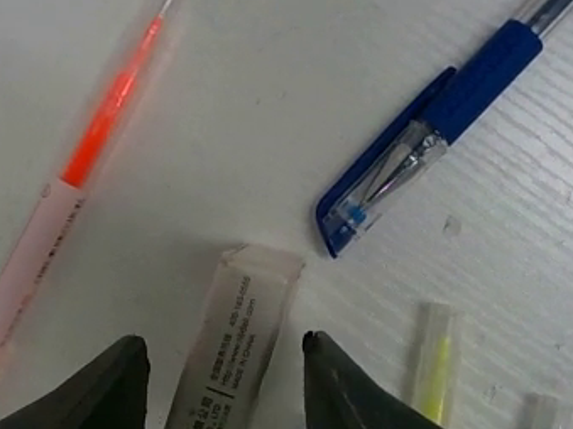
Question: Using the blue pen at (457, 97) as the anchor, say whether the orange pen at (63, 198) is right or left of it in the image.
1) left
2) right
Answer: 1

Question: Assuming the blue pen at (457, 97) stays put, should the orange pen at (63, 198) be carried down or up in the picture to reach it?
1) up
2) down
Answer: 1

